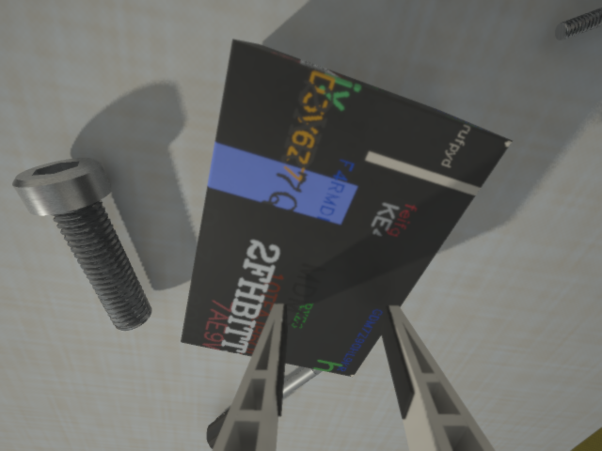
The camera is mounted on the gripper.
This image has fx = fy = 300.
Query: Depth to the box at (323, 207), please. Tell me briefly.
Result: I'd estimate 90mm.
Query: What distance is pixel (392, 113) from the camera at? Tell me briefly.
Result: About 77mm from the camera.
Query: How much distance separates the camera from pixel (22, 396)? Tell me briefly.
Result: It's roughly 234mm from the lens.
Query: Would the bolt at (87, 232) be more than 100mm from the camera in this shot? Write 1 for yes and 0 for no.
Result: 1
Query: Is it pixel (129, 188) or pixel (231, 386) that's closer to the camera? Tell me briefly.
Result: Pixel (129, 188), it seems.
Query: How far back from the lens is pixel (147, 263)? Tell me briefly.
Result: About 167mm from the camera.
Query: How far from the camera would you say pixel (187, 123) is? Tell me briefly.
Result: It's about 129mm away.
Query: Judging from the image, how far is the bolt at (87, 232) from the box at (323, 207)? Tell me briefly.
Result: Straight line: 109mm.
